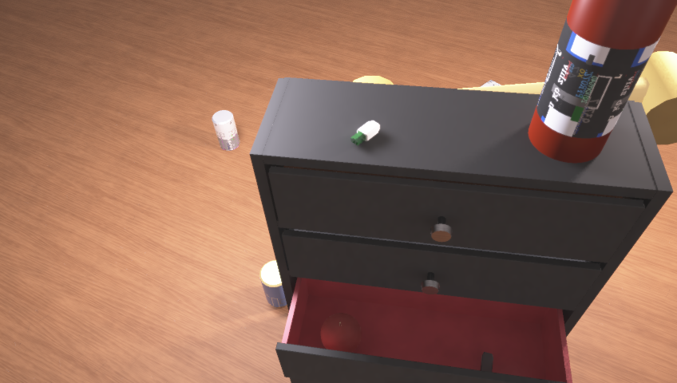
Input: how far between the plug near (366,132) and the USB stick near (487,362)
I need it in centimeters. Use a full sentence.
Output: Measured point to point, the plug near (366,132) and the USB stick near (487,362) are 47.3 cm apart.
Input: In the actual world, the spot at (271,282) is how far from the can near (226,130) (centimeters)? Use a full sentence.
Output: Between the spot at (271,282) and the can near (226,130), the distance is 58.8 cm.
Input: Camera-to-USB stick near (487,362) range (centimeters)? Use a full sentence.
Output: From where the picture was taken, the USB stick near (487,362) is about 83.3 cm away.
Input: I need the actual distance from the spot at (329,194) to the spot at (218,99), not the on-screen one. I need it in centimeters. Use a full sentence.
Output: From the spot at (329,194) to the spot at (218,99) it is 127.6 cm.
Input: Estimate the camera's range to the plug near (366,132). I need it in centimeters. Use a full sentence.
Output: Seen from the camera, the plug near (366,132) lies at a depth of 61.5 cm.
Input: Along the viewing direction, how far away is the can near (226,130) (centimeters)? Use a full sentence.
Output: Along the camera's viewing axis, the can near (226,130) is 154.5 cm out.
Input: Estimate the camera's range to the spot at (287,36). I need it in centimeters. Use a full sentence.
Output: The camera is separated from the spot at (287,36) by 203.8 cm.
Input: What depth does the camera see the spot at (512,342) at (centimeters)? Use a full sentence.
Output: Measured from the camera, the spot at (512,342) is 86.3 cm away.
